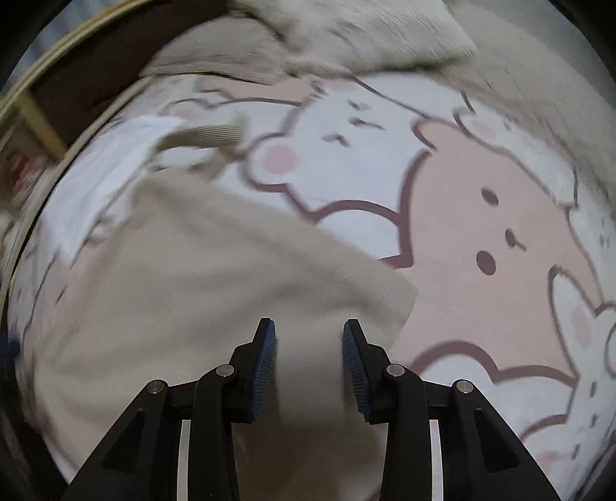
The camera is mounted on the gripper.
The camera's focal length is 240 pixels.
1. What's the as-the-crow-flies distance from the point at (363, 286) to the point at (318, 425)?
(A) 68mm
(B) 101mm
(B)
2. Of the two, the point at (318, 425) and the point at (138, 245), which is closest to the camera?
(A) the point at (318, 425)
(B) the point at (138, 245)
(A)
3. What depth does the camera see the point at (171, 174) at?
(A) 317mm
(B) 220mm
(B)
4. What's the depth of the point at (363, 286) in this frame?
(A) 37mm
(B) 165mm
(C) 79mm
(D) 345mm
(B)
